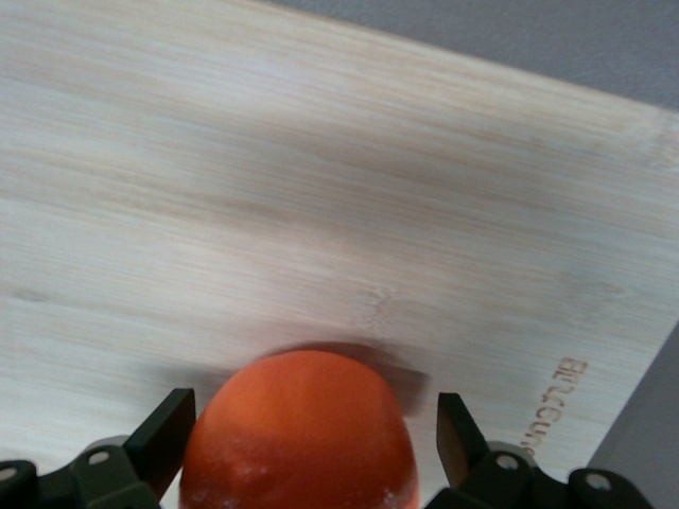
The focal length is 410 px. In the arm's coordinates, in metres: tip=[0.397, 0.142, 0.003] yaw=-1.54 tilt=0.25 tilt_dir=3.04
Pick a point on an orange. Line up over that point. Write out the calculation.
Orange: pixel (302, 432)
Going straight down, the gripper lands at: (317, 414)
Error right in the picture ≈ 0.001 m
Error up in the picture ≈ 0.028 m, ignoring height (the point only appears below the landing spot because of the viewpoint)
Picture right, in the arm's axes = (cos(yaw), sin(yaw)) = (cos(-1.54), sin(-1.54)) = (0.031, -1.000)
Picture up, in the arm's axes = (-sin(yaw), cos(yaw)) = (1.000, 0.031)
Move = error right · picture right + error up · picture up = 0.001 · (0.031, -1.000) + 0.028 · (1.000, 0.031) = (0.028, 0.000) m
Goal = tip + move = (0.397, 0.142) + (0.028, 0.000) = (0.425, 0.142) m
Distance to move = √(0.028² + 0.000²) = 0.028 m
Lined up before the move (within 0.02 m)? 0.028 ≥ 0.02, so no
